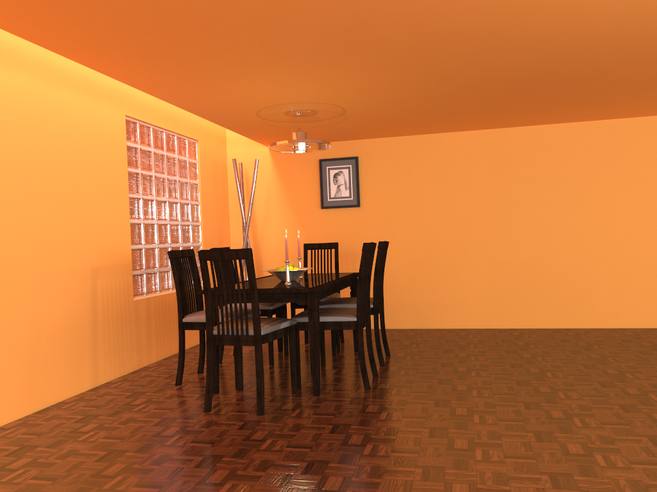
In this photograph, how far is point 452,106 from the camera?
13.0 feet

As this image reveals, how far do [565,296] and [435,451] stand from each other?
3051 mm

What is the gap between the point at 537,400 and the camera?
278 cm

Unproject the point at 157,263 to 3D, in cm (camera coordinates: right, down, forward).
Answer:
(-125, 13, 416)

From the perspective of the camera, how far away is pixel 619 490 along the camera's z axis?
5.88 ft

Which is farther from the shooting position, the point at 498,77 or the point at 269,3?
the point at 498,77

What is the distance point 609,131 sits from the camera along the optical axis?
4.65 m

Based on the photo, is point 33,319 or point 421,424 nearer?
point 421,424

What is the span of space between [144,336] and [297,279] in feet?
3.86

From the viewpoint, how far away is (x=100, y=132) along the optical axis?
11.6ft

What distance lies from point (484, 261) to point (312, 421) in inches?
110

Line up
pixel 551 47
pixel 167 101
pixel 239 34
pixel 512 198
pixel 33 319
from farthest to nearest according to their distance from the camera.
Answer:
1. pixel 512 198
2. pixel 167 101
3. pixel 33 319
4. pixel 551 47
5. pixel 239 34

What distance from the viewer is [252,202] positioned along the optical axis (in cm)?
505

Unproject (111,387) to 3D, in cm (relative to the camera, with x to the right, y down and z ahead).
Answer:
(-128, 84, 337)

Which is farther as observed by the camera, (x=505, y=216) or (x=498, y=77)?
(x=505, y=216)

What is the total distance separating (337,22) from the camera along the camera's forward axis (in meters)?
2.32

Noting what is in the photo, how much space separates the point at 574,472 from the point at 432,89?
91.0 inches

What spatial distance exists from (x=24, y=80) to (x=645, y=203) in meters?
4.49

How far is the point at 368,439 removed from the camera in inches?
91.7

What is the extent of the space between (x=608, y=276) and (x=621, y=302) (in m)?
0.24

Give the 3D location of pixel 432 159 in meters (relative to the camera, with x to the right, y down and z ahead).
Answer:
(0.91, -0.76, 4.99)

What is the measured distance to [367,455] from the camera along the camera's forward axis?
7.10ft

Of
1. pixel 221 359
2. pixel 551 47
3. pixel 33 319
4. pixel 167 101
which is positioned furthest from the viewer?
pixel 221 359
